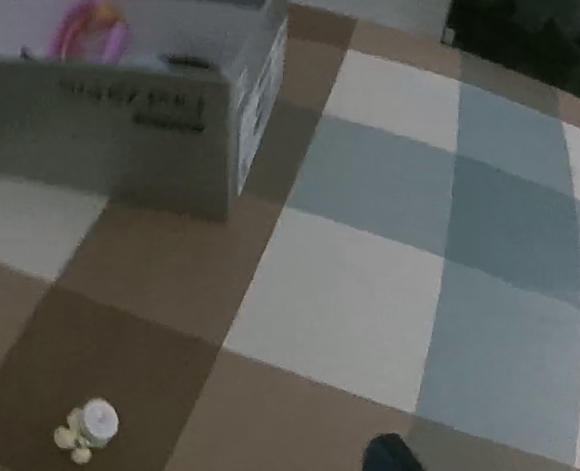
Estimate, in the real 3D scene, the distance from the spot at [112, 278] to the small cream-and-white trinket at [87, 430].
[1] 0.098 m
[2] 0.058 m
[2]
In terms of depth, which comes first from the camera: the spot at [319, 369] or the small cream-and-white trinket at [87, 430]?
[1] the spot at [319, 369]
[2] the small cream-and-white trinket at [87, 430]
[2]
At what distance from the camera does the spot at [252, 225] appear?
[1] 0.185 m
[2] 0.401 m
[1]
Which sits closer to the camera, the spot at [270, 114] or the spot at [112, 278], in this frame?
[1] the spot at [112, 278]
[2] the spot at [270, 114]
[1]
